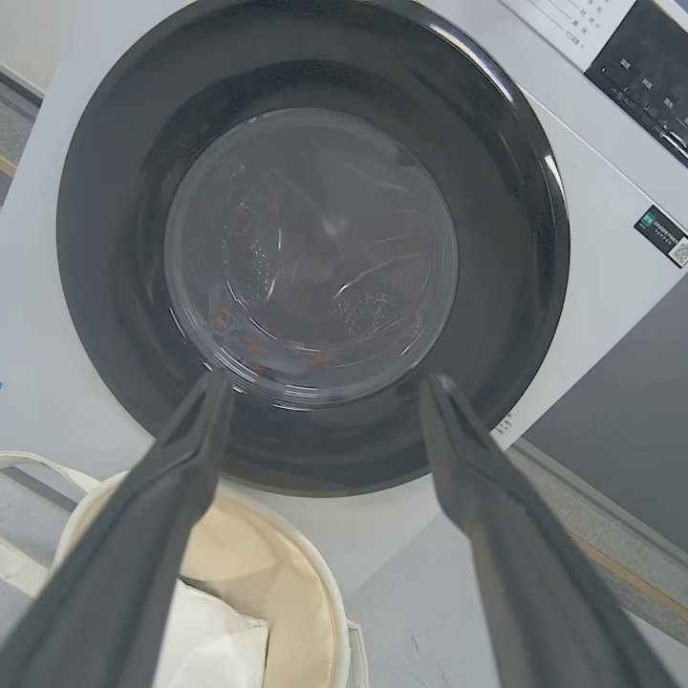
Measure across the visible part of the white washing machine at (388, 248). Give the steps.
Actual size ≈ 61.6 cm
Endpoints: (41, 107), (617, 342)
Apparent size = √((617 - 41)² + (342 - 107)²) = 622 px
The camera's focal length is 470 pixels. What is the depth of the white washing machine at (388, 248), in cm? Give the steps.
Depth = focal length · actual size / apparent size = 470 · 61.6 / 622 = 46.5 cm
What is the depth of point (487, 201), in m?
0.413
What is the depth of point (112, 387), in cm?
50.3
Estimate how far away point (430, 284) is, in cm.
47.2
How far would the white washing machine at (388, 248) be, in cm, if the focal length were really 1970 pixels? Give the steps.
Depth = focal length · actual size / apparent size = 1970 · 61.6 / 622 = 195.1 cm
